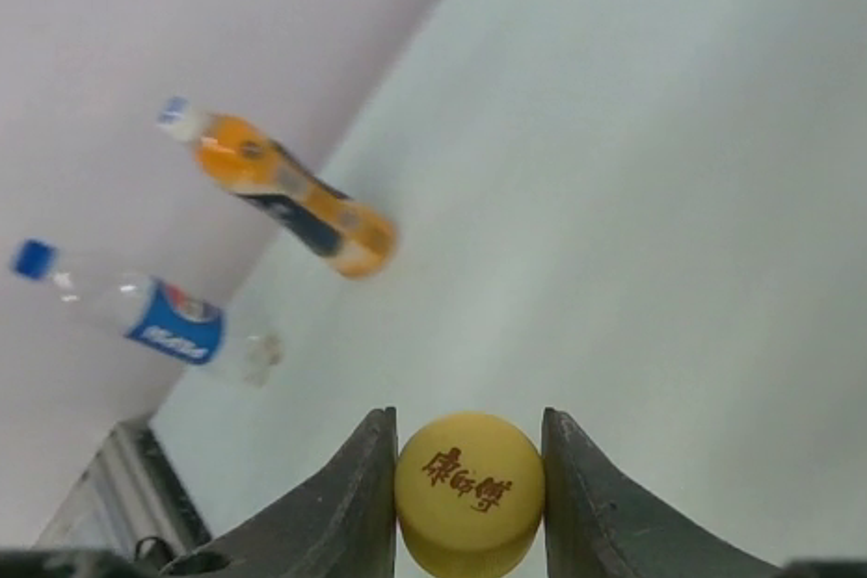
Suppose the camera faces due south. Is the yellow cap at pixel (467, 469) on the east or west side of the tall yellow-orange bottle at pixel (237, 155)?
west
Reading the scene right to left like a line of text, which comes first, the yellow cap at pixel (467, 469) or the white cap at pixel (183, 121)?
the yellow cap
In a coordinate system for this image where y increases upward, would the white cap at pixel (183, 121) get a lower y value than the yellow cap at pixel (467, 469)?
no
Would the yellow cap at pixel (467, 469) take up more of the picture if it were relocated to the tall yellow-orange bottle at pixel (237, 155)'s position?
no
